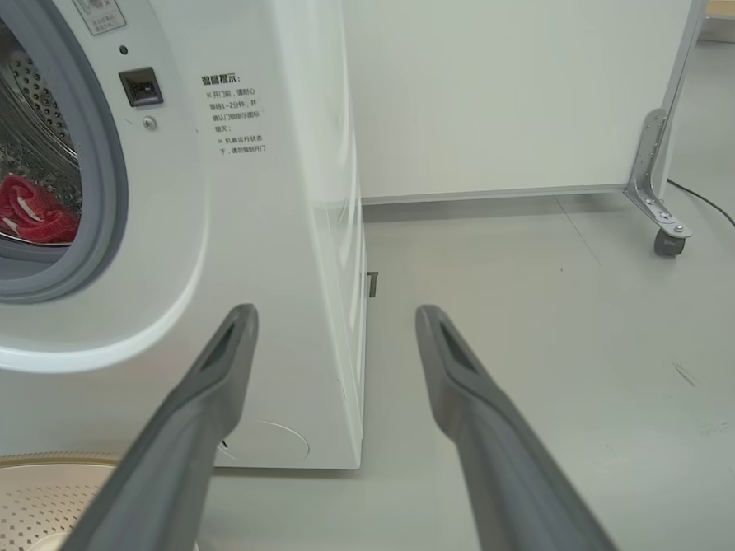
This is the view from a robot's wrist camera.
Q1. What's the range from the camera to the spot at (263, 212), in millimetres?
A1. The spot at (263, 212) sits about 259 millimetres away.

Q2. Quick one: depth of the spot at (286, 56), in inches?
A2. That's 8.3 inches.

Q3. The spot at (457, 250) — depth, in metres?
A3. 0.872 metres or so.

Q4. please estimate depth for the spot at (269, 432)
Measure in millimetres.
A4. Approximately 423 millimetres.

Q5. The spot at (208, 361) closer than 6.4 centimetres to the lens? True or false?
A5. False.

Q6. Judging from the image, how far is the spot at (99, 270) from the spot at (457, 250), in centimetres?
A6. They're about 69.4 centimetres apart.

